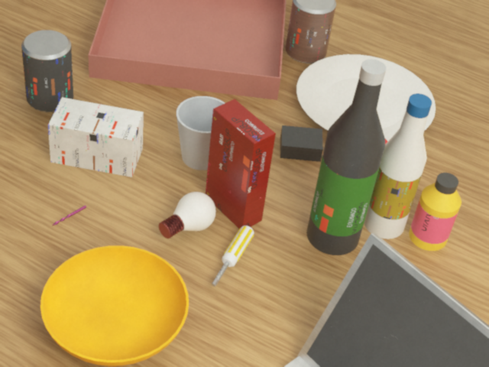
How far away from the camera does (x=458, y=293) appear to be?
123.7cm

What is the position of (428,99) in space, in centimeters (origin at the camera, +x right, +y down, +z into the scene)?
(23.6, -10.9, 116.2)

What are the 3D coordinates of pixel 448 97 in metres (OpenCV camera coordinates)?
(0.351, -0.147, 1.549)

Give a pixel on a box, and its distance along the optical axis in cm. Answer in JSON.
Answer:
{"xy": [95, 137], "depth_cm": 129.3}

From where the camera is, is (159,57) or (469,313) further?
(159,57)

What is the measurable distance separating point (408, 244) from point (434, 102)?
320mm

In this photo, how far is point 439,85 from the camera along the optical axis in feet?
5.157

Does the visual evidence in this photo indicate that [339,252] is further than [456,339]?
Yes

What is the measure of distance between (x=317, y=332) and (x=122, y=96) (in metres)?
0.564

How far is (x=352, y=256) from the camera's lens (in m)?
1.267

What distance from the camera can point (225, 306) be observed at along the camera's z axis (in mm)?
1183

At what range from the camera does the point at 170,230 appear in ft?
4.018

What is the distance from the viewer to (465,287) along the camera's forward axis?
1246mm

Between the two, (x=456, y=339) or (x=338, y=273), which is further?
(x=338, y=273)

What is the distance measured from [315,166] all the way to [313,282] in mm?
232

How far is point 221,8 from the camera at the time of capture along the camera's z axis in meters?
1.673

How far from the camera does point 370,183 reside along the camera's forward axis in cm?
117.9

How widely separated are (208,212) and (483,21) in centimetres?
78.9
